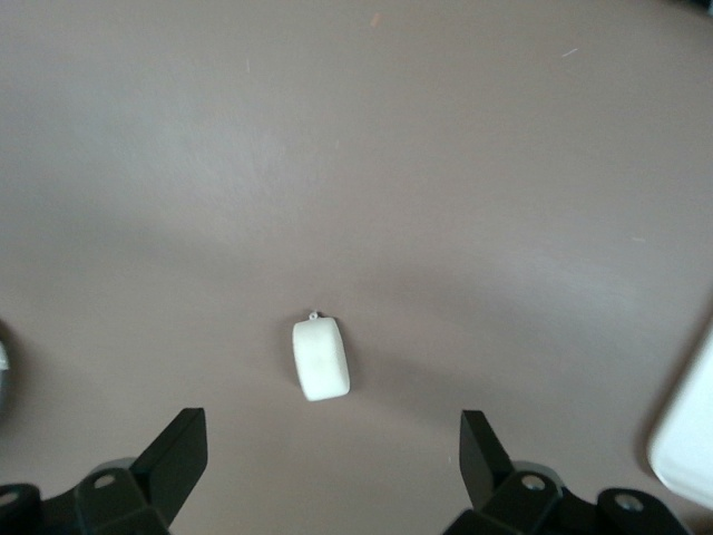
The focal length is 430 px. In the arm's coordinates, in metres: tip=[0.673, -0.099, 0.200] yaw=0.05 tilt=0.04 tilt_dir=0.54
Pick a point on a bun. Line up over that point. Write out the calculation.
Bun: pixel (321, 357)
Going straight down, the gripper lands at: (339, 335)
Offset right in the picture ≈ -0.015 m
Offset up in the picture ≈ -0.015 m
Picture right, in the arm's axes = (cos(yaw), sin(yaw)) = (cos(0.05), sin(0.05)) = (0.999, 0.050)
Picture up, in the arm's axes = (-sin(yaw), cos(yaw)) = (-0.050, 0.999)
Move = offset right × picture right + offset up × picture up = -0.015 × (0.999, 0.050) + (-0.015) × (-0.050, 0.999) = (-0.014, -0.016) m
New position = tip + move = (0.673, -0.099) + (-0.014, -0.016) = (0.659, -0.115) m
Distance to move = √((-0.014)² + (-0.016)²) = 0.021 m
Already lined up (within 0.02 m)? 0.021 ≥ 0.02, so no
